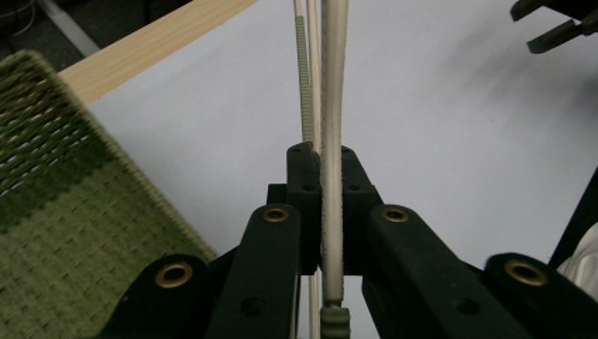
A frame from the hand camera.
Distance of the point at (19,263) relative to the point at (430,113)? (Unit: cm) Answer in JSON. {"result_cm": 46.5}
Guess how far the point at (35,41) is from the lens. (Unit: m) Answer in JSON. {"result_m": 1.238}
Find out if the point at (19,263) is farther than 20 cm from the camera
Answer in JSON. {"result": true}
